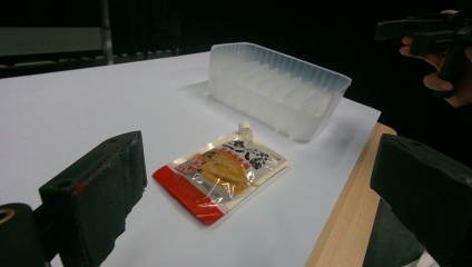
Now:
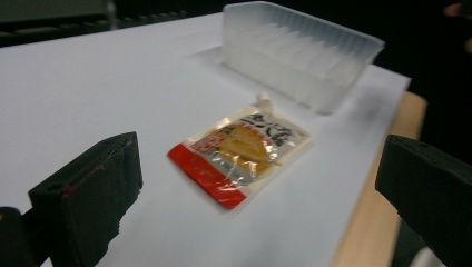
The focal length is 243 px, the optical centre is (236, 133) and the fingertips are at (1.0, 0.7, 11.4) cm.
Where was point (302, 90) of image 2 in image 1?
[280, 120]
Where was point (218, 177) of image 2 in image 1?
[199, 196]
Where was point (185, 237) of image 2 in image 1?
[164, 249]
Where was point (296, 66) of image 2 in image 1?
[275, 99]
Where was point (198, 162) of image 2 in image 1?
[181, 183]
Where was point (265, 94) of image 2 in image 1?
[246, 122]
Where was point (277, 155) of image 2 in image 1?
[255, 177]
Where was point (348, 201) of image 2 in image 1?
[320, 220]
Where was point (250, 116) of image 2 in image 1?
[231, 142]
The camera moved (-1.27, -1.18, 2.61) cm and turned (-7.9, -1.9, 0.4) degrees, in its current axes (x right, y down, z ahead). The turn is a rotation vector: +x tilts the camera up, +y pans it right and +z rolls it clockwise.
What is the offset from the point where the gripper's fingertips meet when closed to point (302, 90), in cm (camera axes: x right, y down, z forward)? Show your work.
In image 1: (280, 120)
Lens distortion: small
Corrected for the turn = (280, 120) rotated by (7.9, 1.9, -0.4) degrees = (289, 85)
Shift in x = 289 - 302 = -13 px
Pixels from centre = 289 - 236 = 53 px
Depth = (focal length * move right - pixels from centre * move ahead) / shift = (243 * (-1.27) - 53 * 2.61) / (-13) = (-308.61 - 138.33) / (-13) = -446.94 / (-13) = 34.4 cm
Right of the camera = (x - centre x) * depth / focal length = (302 - 236) * 34.4 / 243 = 9.3 cm
Down from the camera = (y - centre y) * depth / focal length = (90 - 133) * 34.4 / 243 = -6.1 cm
Offset = (right, down, depth) - fingertips = (9.3, -6.1, 34.4) - (1.0, 0.7, 11.4) = (8.3, -6.8, 23.0) cm
Between the fingers? no
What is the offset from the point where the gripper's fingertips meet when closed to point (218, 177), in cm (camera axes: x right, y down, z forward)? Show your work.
In image 1: (199, 196)
Lens distortion: small
Corrected for the turn = (199, 196) rotated by (7.9, 1.9, -0.4) degrees = (208, 161)
Shift in y = 161 - 177 = -16 px
Pixels from centre = 161 - 133 = 28 px
Depth = (focal length * move down - pixels from centre * move ahead) / shift = (243 * (-1.18) - 28 * 2.61) / (-16) = (-286.74 - 73.08) / (-16) = -359.82 / (-16) = 22.5 cm
Right of the camera = (x - centre x) * depth / focal length = (218 - 236) * 22.5 / 243 = -1.7 cm
Down from the camera = (y - centre y) * depth / focal length = (177 - 133) * 22.5 / 243 = 4.1 cm
Offset = (right, down, depth) - fingertips = (-1.7, 4.1, 22.5) - (1.0, 0.7, 11.4) = (-2.7, 3.4, 11.1) cm
Between the fingers? no
